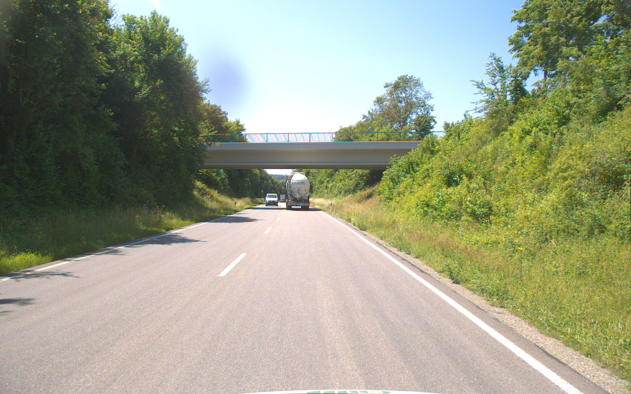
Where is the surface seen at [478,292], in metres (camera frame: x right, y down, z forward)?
(2.70, 1.60, 9.07)

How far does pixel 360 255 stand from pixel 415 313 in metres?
6.73

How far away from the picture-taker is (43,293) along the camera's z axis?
8.32 metres

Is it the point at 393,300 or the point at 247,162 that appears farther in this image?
the point at 247,162

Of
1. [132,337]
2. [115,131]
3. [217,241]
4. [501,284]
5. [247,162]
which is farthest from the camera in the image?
[247,162]

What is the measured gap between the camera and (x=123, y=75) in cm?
3145

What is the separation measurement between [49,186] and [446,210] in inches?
726

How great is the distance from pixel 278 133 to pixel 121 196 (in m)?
32.0

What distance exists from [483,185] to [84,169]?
1868 cm

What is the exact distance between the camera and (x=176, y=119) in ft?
123

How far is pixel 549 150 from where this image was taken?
82.7 ft

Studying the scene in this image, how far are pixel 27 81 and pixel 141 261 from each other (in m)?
10.4

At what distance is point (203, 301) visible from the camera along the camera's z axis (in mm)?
7685

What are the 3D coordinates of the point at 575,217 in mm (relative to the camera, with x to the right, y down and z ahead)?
(6986, 609, 14516)

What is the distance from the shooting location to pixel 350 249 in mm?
15211

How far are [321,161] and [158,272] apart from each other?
5051 cm

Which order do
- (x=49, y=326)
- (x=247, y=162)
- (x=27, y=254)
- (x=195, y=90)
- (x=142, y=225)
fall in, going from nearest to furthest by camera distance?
(x=49, y=326) < (x=27, y=254) < (x=142, y=225) < (x=195, y=90) < (x=247, y=162)

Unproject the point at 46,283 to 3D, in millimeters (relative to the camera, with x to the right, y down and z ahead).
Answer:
(-4793, 1496, 9267)

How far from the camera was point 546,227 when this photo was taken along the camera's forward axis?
53.1 feet

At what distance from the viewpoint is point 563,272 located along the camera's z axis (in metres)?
11.2

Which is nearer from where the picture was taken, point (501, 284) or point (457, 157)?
point (501, 284)

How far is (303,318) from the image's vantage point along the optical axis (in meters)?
6.67

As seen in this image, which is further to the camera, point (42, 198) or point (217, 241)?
point (42, 198)
